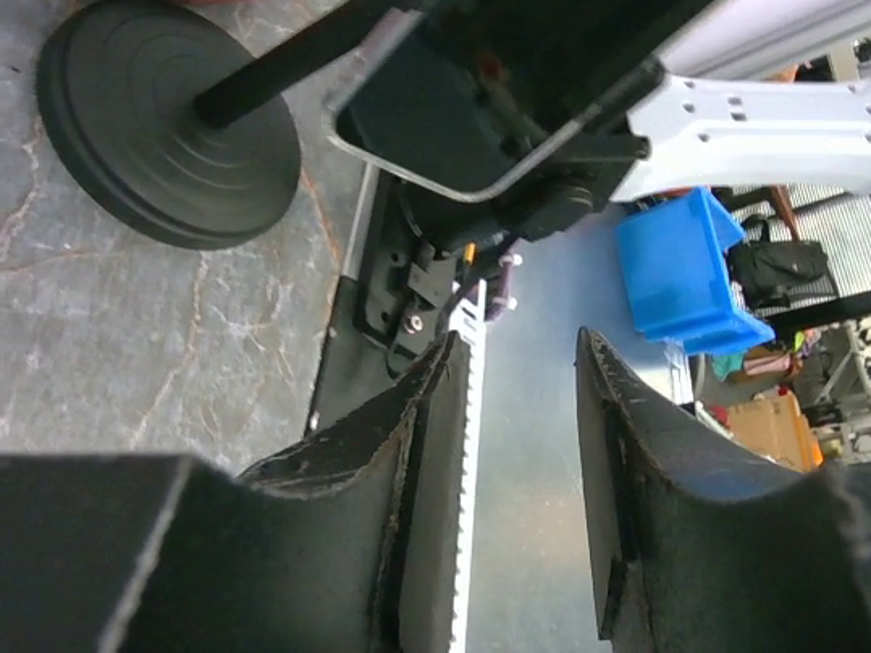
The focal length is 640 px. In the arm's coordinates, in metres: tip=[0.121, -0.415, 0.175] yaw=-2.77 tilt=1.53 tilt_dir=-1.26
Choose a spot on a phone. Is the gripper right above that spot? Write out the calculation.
Phone: pixel (534, 23)
Spot straight below the gripper: (147, 473)
Error right in the picture ~ -0.014 m, ignoring height (the point only appears right of the landing spot because of the viewpoint)
Error up in the picture ~ 0.098 m
Picture right, in the arm's axes = (cos(yaw), sin(yaw)) = (cos(-2.77), sin(-2.77)) = (-0.932, -0.363)
Picture up, in the arm's axes = (-sin(yaw), cos(yaw)) = (0.363, -0.932)
Move = error right * picture right + error up * picture up = -0.014 * (-0.932, -0.363) + 0.098 * (0.363, -0.932) = (0.049, -0.086) m
New position = tip + move = (0.121, -0.415) + (0.049, -0.086) = (0.170, -0.501) m
Length of the move = sqrt(0.049**2 + (-0.086)**2) = 0.099 m
Lined up (within 0.02 m)? 0.099 >= 0.02, so no
